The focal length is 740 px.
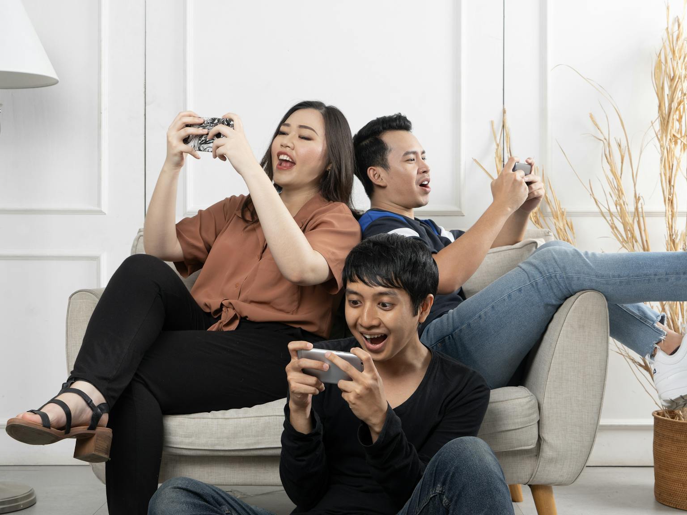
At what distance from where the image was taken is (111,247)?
8.73ft

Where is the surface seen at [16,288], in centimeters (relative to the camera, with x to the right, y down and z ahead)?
(-116, 11, 266)

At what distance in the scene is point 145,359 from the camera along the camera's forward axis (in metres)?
1.58

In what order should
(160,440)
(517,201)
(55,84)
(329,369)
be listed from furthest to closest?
(55,84) > (517,201) > (160,440) > (329,369)

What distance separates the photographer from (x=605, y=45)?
8.53ft

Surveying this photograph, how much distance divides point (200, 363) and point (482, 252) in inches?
27.6

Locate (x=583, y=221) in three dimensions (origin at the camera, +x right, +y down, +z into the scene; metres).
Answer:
(0.86, -0.13, 2.62)

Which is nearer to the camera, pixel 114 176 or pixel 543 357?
pixel 543 357

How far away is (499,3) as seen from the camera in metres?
2.62

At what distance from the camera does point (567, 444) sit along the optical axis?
5.33 feet

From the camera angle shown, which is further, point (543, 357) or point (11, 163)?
point (11, 163)

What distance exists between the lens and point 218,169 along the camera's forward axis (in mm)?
2669

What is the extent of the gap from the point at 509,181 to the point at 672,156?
2.74 ft

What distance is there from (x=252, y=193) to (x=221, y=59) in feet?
3.85

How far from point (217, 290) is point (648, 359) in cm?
108

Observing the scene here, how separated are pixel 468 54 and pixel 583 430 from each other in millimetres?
1494

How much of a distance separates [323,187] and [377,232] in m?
0.20

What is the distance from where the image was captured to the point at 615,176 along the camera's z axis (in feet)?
7.93

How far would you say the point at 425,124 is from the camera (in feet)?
8.65

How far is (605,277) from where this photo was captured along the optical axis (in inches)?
65.1

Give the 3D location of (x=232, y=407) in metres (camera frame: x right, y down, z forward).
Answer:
(-0.25, 0.34, 1.67)

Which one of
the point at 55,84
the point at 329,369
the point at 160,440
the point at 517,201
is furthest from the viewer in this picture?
the point at 55,84

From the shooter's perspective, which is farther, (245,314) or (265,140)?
(265,140)
